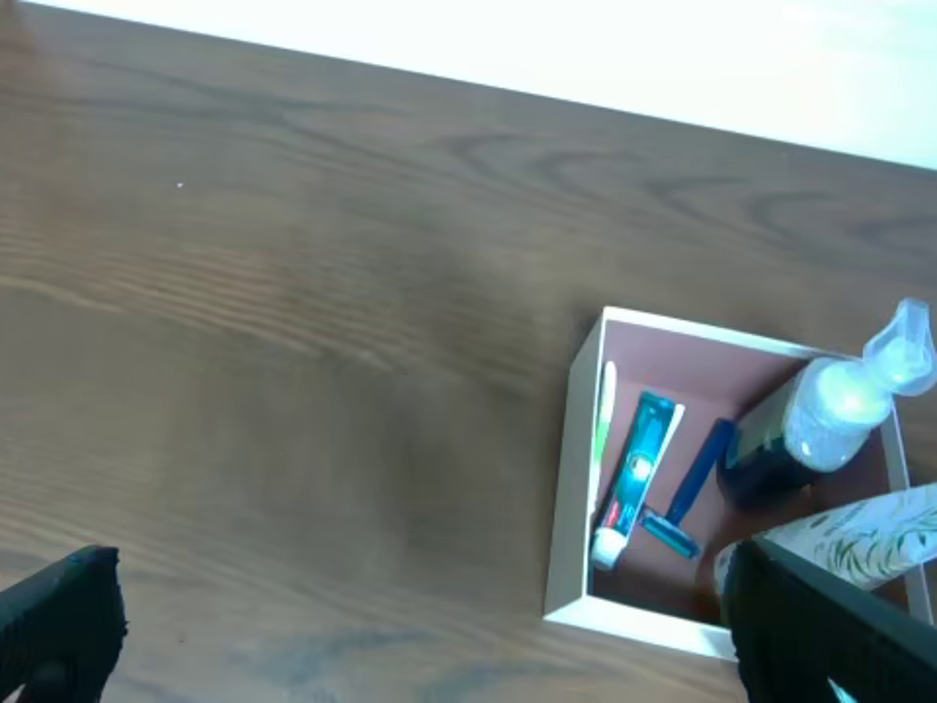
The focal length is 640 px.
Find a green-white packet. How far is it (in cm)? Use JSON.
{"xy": [887, 534], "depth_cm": 30.4}
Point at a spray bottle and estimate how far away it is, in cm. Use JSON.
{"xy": [805, 430], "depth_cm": 37.2}
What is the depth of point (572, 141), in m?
0.629
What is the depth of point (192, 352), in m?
0.495
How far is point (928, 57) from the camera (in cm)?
55.1
